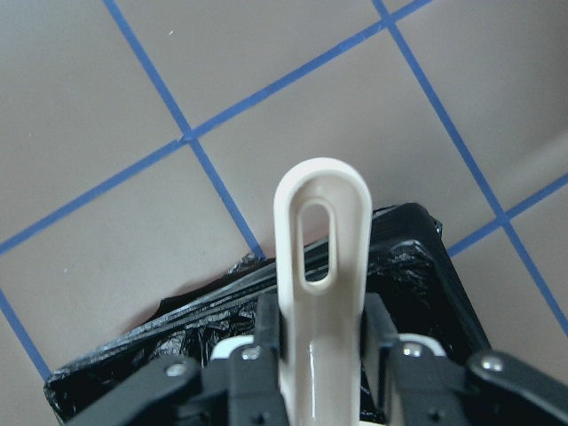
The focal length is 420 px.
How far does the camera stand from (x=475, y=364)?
0.104m

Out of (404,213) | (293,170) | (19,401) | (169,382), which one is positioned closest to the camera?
(169,382)

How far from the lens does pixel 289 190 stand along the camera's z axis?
0.133 metres

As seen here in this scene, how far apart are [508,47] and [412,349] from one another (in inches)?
17.36

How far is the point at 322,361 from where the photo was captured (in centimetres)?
15.9

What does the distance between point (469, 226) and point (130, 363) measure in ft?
1.172

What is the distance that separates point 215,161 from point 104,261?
149 mm

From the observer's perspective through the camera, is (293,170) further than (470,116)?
No

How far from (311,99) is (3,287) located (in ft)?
1.180

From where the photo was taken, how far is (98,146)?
415 millimetres

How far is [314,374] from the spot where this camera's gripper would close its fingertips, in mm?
25

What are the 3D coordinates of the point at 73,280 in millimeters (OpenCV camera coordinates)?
(-216, 68, 411)

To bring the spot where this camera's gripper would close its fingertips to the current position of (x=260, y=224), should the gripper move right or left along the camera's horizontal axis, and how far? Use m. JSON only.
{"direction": "left", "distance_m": 0.042}

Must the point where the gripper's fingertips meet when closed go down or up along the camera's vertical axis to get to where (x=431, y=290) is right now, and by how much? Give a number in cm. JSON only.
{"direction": "down", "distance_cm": 2.8}

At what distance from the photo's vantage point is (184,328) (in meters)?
0.370

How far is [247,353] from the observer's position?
0.108m

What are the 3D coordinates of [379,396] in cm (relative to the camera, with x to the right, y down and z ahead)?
(2.6, 5.5, 12.3)

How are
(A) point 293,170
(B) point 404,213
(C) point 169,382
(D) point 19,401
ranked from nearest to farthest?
(C) point 169,382, (A) point 293,170, (B) point 404,213, (D) point 19,401

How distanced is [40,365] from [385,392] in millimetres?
413

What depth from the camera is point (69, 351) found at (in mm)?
410

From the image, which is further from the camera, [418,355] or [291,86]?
[291,86]

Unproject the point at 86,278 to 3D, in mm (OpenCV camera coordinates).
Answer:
(-203, 66, 412)

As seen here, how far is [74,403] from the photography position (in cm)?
34.6

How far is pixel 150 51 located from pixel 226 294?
0.855 feet

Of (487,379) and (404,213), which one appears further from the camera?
(404,213)

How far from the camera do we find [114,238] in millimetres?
414

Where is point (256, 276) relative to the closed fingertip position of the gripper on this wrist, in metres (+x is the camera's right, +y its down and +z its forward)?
(-0.039, 0.012, 0.169)
